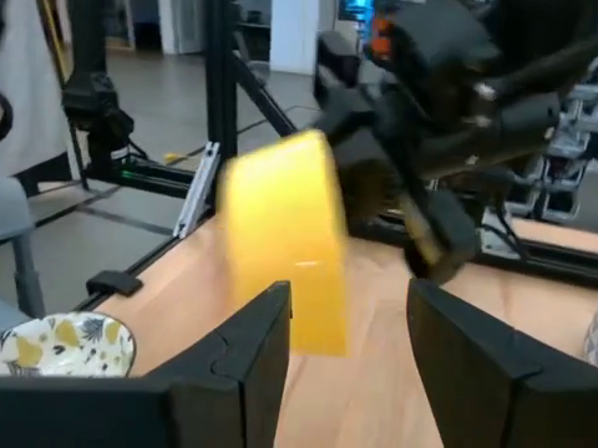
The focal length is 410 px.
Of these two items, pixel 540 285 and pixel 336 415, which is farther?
pixel 540 285

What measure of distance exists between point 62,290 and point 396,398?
176.0 cm

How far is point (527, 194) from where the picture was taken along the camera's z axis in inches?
78.38

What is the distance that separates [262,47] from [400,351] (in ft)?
17.112

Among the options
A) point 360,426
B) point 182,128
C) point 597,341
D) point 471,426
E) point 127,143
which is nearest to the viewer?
point 471,426

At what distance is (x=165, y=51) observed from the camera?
5741 mm

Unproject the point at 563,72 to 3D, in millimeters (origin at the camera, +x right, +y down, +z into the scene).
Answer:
(150, -86, 225)

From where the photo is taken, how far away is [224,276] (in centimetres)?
49.0

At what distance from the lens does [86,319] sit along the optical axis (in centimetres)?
33.9

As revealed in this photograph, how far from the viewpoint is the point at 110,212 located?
238.5 centimetres

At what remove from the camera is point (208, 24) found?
528 mm

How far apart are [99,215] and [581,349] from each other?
240.9 cm

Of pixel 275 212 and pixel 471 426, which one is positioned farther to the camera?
pixel 275 212

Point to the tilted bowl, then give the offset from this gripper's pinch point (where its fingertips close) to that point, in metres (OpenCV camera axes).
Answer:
[69,346], offset (-0.205, 0.083, 0.229)

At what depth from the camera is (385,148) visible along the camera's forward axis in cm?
23.2

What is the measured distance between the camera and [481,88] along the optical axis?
199 mm

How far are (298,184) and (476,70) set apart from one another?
0.328 feet

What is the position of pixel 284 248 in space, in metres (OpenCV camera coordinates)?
(-0.007, 0.011, 0.190)
